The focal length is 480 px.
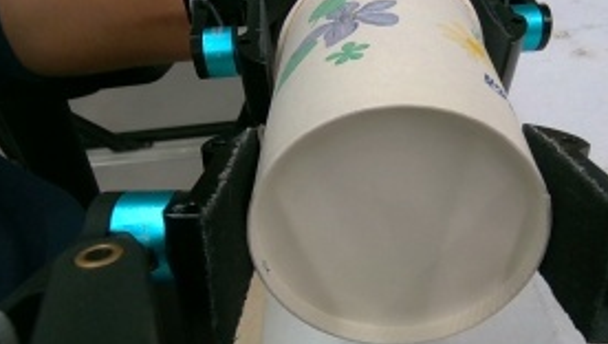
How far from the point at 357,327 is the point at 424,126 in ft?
0.14

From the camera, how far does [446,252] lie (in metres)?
0.08

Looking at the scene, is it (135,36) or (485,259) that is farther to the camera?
(135,36)

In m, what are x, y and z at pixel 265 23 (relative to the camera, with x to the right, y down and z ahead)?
(-0.011, -0.044, 0.145)

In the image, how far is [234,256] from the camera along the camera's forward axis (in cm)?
8.6

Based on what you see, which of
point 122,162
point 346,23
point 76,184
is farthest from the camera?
point 122,162

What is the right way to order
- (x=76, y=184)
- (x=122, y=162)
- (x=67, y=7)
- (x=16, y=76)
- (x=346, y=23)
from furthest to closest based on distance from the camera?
(x=122, y=162) → (x=76, y=184) → (x=16, y=76) → (x=67, y=7) → (x=346, y=23)

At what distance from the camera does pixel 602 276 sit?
70 millimetres

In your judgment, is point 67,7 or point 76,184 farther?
point 76,184

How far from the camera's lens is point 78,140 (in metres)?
0.48

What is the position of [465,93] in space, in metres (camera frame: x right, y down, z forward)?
(0.026, -0.013, 0.076)

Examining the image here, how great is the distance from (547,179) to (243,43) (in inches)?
3.61

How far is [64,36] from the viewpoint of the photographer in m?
0.35

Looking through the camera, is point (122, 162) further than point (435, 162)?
Yes

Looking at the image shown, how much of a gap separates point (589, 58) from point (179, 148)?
1.33m

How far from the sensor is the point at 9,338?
0.07 meters

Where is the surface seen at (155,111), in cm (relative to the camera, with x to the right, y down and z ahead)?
(-50.6, -20.7, 171.7)

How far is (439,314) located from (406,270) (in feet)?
0.04

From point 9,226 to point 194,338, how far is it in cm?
29.2

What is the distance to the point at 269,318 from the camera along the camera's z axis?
220mm

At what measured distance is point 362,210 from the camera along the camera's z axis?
8.0 centimetres

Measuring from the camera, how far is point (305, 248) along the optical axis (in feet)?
0.28
